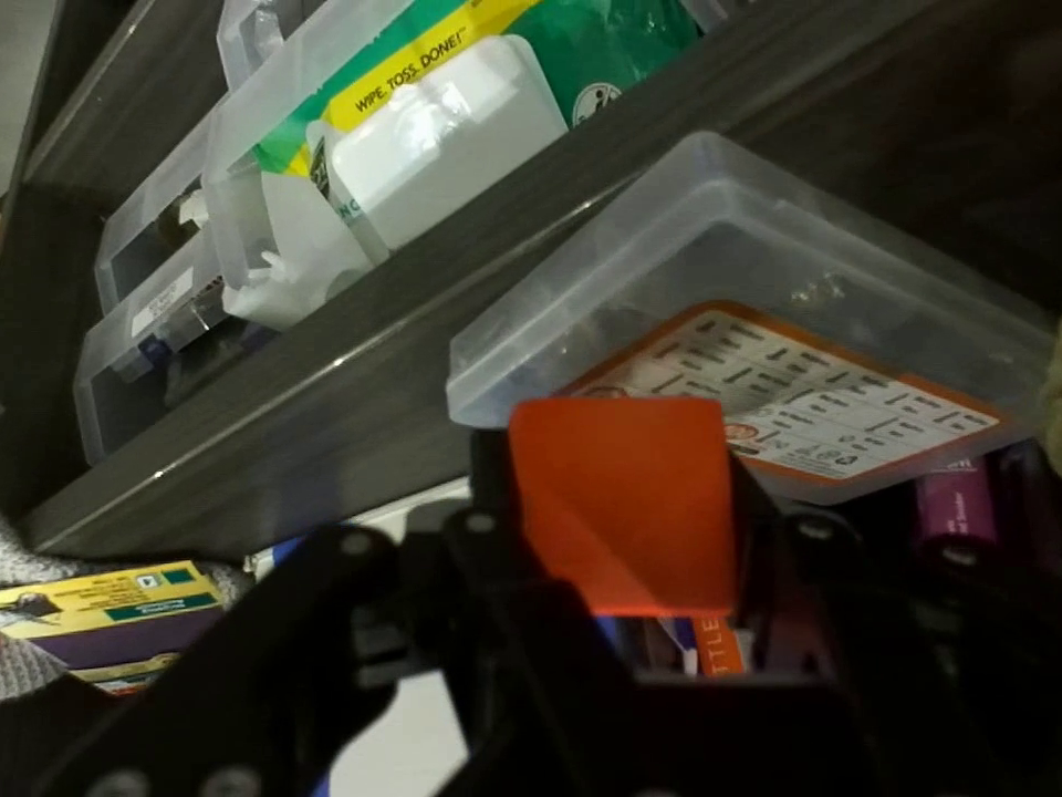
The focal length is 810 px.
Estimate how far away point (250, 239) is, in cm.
44.4
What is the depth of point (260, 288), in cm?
42.9
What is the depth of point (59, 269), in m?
0.692
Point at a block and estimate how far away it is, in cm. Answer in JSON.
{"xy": [627, 505], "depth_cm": 14.1}
